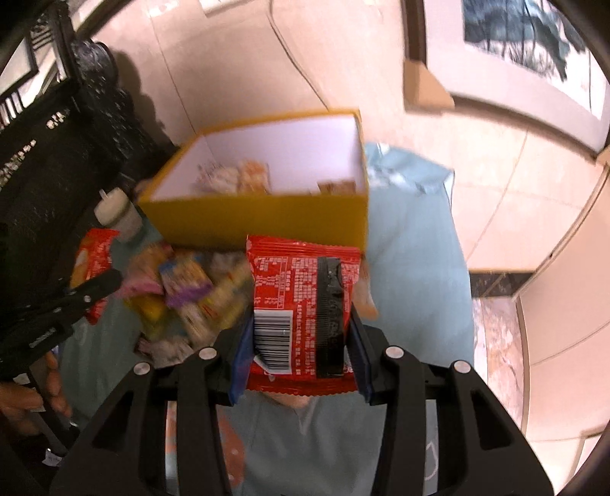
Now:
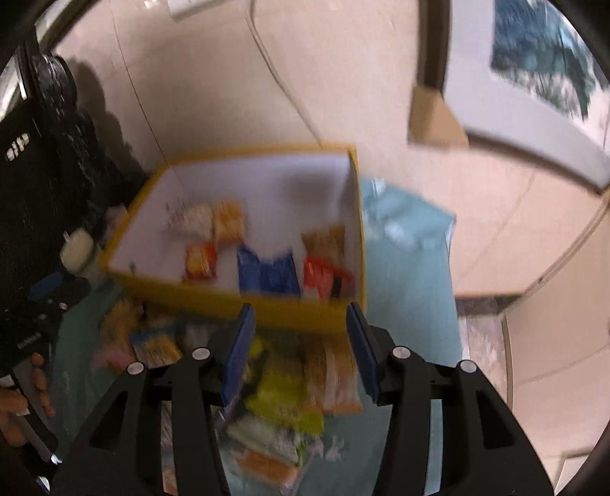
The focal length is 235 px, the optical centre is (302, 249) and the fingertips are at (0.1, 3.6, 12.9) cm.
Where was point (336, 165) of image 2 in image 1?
[344, 127]
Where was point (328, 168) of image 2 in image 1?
[338, 130]
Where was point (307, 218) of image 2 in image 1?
[322, 174]
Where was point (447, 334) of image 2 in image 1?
[453, 264]
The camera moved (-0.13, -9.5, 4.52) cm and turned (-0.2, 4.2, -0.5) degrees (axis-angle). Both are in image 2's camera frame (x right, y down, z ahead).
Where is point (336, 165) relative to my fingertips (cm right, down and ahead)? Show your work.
Match in image 1: (344, 127)
Lens distortion: too large to triangulate
Estimated depth ≈ 32.5 cm
Right of the camera ≈ 4.9 cm
Down from the camera ≈ -12.2 cm
From the fingertips = (right, down, depth) − fingertips = (4.9, -12.2, 32.5) − (0.1, 3.6, 12.9) = (4.8, -15.8, 19.6) cm
Between the fingers? no
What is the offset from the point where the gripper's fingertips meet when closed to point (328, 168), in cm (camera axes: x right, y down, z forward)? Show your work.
Match in image 1: (338, 130)
Lens distortion: too large to triangulate
Estimated depth ≈ 33.0 cm
Right of the camera ≈ 3.9 cm
Down from the camera ≈ -12.0 cm
From the fingertips = (right, down, depth) − fingertips = (3.9, -12.0, 33.0) − (0.1, 3.6, 12.9) = (3.8, -15.6, 20.1) cm
Between the fingers? no
